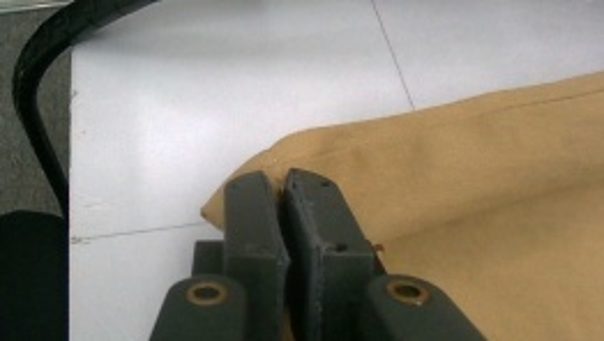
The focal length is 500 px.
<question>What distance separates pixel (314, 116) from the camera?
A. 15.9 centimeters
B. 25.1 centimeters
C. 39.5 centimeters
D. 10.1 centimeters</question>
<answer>A</answer>
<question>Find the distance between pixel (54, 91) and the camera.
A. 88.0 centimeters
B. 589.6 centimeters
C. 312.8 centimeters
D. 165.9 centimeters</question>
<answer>A</answer>
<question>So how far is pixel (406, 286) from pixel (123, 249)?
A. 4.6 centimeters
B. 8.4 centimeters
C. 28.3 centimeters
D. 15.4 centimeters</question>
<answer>B</answer>
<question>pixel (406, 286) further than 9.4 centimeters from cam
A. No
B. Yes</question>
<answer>A</answer>
